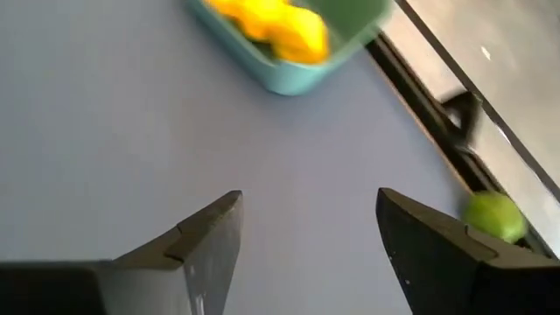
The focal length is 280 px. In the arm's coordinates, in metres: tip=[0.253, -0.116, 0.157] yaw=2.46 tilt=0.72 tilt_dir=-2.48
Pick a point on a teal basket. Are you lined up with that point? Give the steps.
Teal basket: pixel (353, 17)
Where the gripper would land if lowered straight down: (257, 235)
Offset right in the picture: about 0.098 m
Offset up in the picture: about 0.242 m
Picture right, in the arm's axes = (cos(yaw), sin(yaw)) = (cos(2.46), sin(2.46)) = (-0.777, 0.630)
Picture up, in the arm's axes = (-sin(yaw), cos(yaw)) = (-0.630, -0.777)
Move = offset right * picture right + offset up * picture up = 0.098 * (-0.777, 0.630) + 0.242 * (-0.630, -0.777) = (-0.229, -0.126) m
Target = tip + move = (0.253, -0.116) + (-0.229, -0.126) = (0.024, -0.242) m
Length of the move = sqrt((-0.229)^2 + (-0.126)^2) = 0.261 m
Lined up (within 0.02 m)? 0.261 >= 0.02, so no
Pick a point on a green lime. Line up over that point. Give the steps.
Green lime: pixel (493, 214)
Where the gripper would land if lowered straight down: (257, 235)
Offset right in the picture: about 0.241 m
Offset up in the picture: about 0.023 m
Picture right, in the arm's axes = (cos(yaw), sin(yaw)) = (cos(2.46), sin(2.46)) = (-0.777, 0.630)
Picture up, in the arm's axes = (-sin(yaw), cos(yaw)) = (-0.630, -0.777)
Move = offset right * picture right + offset up * picture up = 0.241 * (-0.777, 0.630) + 0.023 * (-0.630, -0.777) = (-0.202, 0.134) m
Target = tip + move = (0.253, -0.116) + (-0.202, 0.134) = (0.051, 0.018) m
Length of the move = sqrt((-0.202)^2 + 0.134^2) = 0.242 m
Lined up before the move (within 0.02 m)? 0.242 >= 0.02, so no
